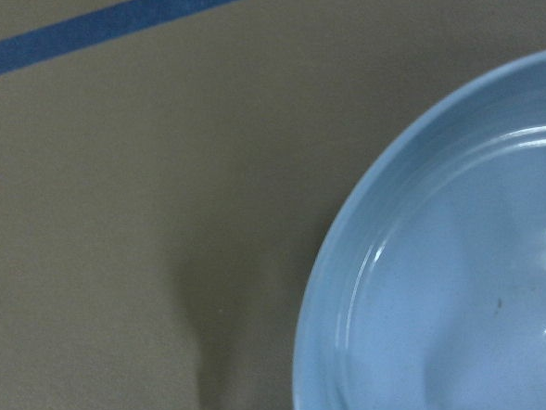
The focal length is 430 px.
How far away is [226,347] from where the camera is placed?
0.506 feet

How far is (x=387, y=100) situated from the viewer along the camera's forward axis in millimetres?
149

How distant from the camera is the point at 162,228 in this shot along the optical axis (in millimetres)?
147

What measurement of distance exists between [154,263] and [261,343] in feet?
0.16

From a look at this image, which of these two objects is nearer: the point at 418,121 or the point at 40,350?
the point at 418,121

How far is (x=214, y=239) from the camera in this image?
149mm

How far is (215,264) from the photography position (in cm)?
15.1

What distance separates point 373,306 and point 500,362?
0.174 feet

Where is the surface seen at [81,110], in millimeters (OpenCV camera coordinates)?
(-63, -31, 141)

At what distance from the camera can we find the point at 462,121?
0.13m

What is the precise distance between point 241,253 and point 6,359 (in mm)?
88

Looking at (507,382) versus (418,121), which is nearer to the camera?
(418,121)

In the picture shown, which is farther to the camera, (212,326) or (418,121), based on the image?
(212,326)

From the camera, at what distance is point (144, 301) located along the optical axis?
15.0 cm

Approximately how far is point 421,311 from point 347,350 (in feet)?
0.10

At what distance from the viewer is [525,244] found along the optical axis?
0.494 ft

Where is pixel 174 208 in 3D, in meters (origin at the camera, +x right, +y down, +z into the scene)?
(-0.033, 0.001, 0.147)

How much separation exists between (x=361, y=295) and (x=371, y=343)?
0.02m

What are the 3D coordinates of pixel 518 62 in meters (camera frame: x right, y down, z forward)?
(0.072, -0.042, 0.126)

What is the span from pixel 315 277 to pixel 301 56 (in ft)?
0.24

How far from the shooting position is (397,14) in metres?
0.15
